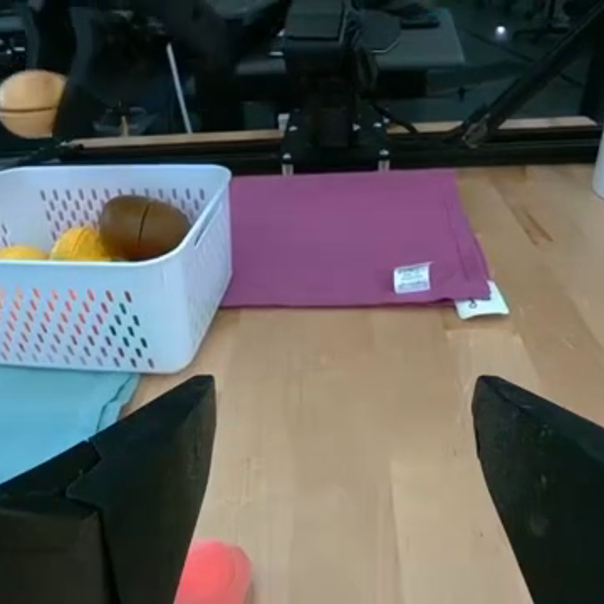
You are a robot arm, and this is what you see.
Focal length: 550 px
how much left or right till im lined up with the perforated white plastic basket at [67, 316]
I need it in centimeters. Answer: 14.2 cm left.
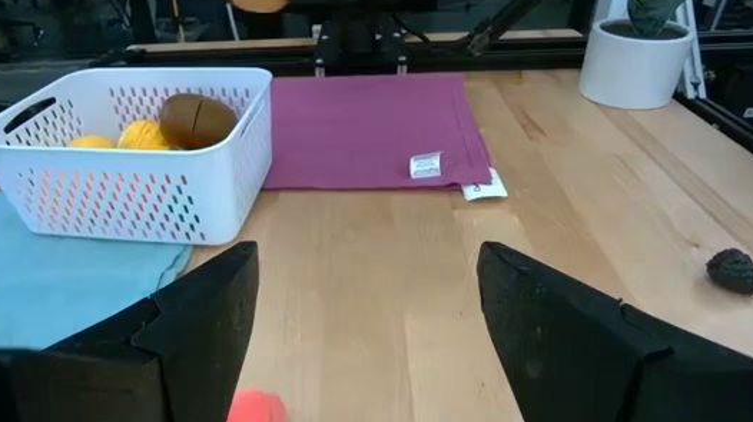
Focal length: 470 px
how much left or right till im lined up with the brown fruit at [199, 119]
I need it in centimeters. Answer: 11.7 cm left.
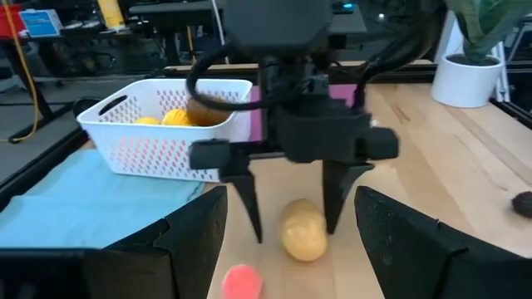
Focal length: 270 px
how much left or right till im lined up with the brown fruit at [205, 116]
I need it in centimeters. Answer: 9.9 cm left.
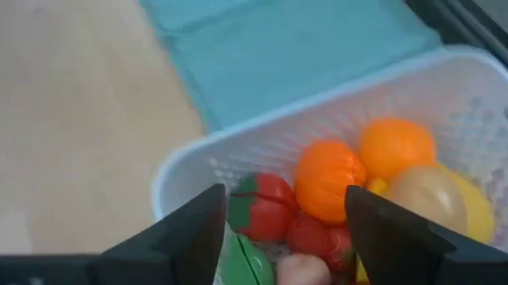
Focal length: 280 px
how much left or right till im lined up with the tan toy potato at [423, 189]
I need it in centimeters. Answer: 7.2 cm right.
